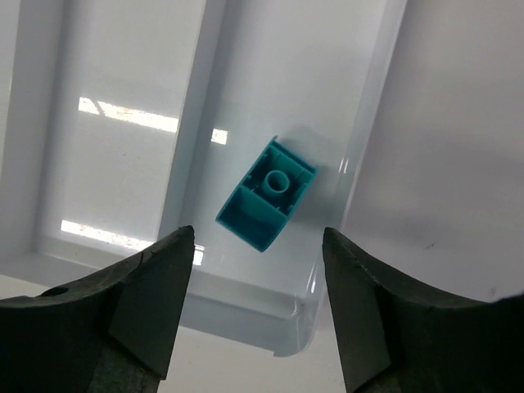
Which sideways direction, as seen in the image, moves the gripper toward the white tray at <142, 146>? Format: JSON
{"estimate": "left"}
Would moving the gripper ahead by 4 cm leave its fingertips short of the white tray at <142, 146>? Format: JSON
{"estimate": true}
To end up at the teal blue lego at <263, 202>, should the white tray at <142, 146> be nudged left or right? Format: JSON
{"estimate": "right"}
